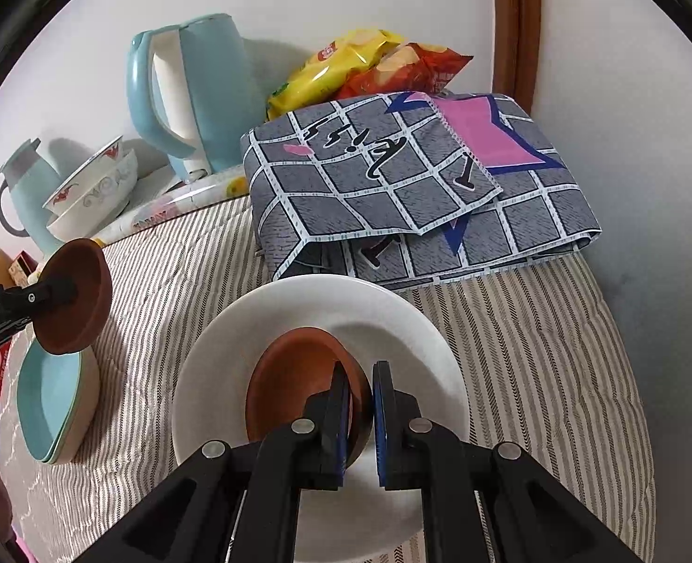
the folded grey checked cloth @ column 426, row 188 distance from viewpoint: 20 centimetres
farther item, the surface at column 238, row 108 vs the surface at column 450, row 360: The surface at column 238, row 108
the white plate @ column 309, row 305 depth estimate: 13 centimetres
lens-to-surface at column 469, row 238 distance: 19 centimetres
the surface at column 187, row 230 camera range: 27 centimetres
